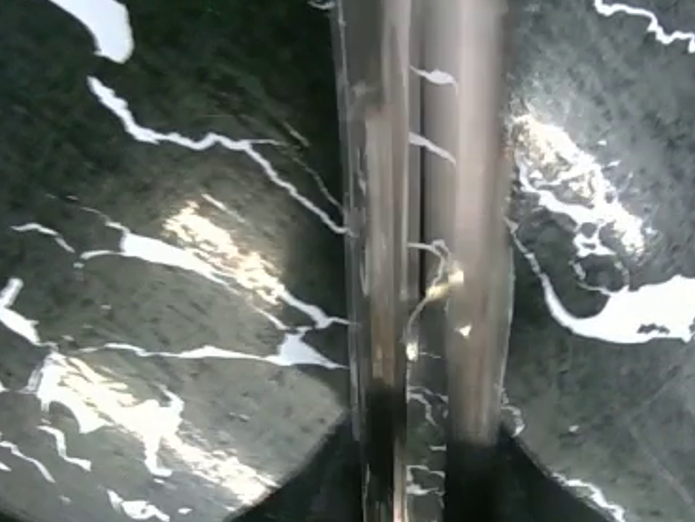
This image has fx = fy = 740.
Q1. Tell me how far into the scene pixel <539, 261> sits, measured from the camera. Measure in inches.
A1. Close to 5.3 inches.

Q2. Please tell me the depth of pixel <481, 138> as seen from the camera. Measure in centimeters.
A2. Depth: 12.5 centimeters.

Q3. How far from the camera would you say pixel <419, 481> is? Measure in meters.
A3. Around 0.160 meters.

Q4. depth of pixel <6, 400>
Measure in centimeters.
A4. The depth is 15.3 centimeters.

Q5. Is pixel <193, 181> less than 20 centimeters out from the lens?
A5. yes

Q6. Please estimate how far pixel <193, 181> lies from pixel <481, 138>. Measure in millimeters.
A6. About 50 millimeters apart.

